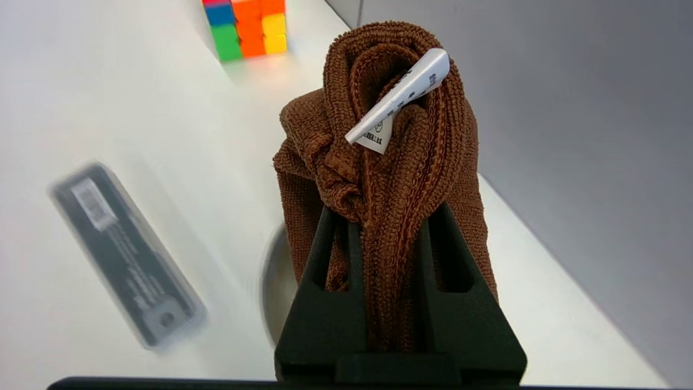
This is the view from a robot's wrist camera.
Q: Please determine whether pixel (x=43, y=196) is closer to the camera than the cloth at (x=390, y=157).
A: No.
Q: If you measured straight from the cloth at (x=390, y=157) to pixel (x=588, y=99) with a ruler, what would you get, in centimeters? Roughly is fine. Number only.
A: 13
Q: does pixel (x=512, y=226) exceed 10 centimetres in distance from the camera
A: Yes.
Q: Compute the norm of the vector from pixel (x=566, y=265) to pixel (x=512, y=226). (in centimeters) Roughly is fine. Number only.
A: 5
Q: Next, the distance between pixel (x=150, y=191) and pixel (x=61, y=363). (in centimeters) Roughly is fine. Number only.
A: 11
Q: Find the distance between pixel (x=566, y=265) and the camera. (in centimeters) Roughly is fine. Number only.
A: 26
Q: Give me the range from the camera to pixel (x=588, y=99). (in centimeters) Roughly is fine. Number only.
A: 18
